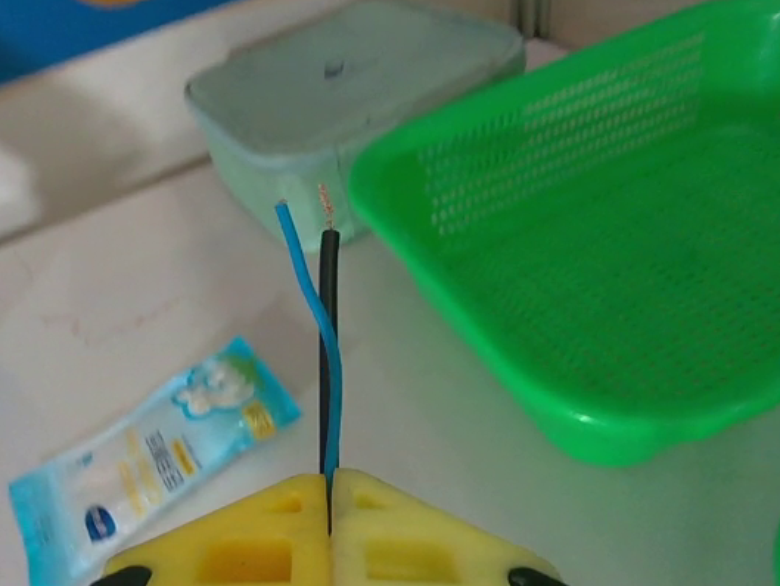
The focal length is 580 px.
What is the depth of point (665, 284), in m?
0.367
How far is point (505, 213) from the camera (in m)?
0.435
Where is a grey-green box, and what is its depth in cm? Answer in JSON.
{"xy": [289, 111], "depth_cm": 47.1}
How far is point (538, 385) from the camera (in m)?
0.228
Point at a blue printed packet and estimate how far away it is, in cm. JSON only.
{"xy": [93, 495], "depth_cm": 34.4}
